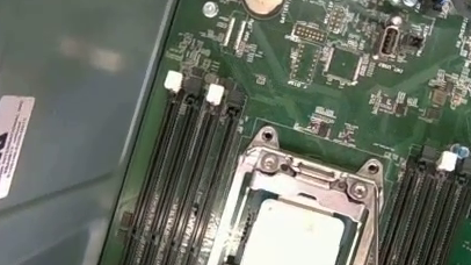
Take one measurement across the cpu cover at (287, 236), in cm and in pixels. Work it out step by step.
True span ≈ 7.6 cm
Edges: (222, 218), (367, 259)
Span in pixels = √((367 − 222)² + (259 − 218)²) = 151 px
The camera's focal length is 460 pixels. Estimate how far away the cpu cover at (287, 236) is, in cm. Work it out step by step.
Distance from the camera = focal length × true span / span in pixels = 460 × 7.6 / 151 = 23.2 cm
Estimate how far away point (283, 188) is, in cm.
22.6
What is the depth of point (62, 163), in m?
0.162
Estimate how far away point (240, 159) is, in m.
0.228
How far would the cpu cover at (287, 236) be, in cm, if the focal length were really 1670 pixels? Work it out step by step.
Distance from the camera = focal length × true span / span in pixels = 1670 × 7.6 / 151 = 84.1 cm
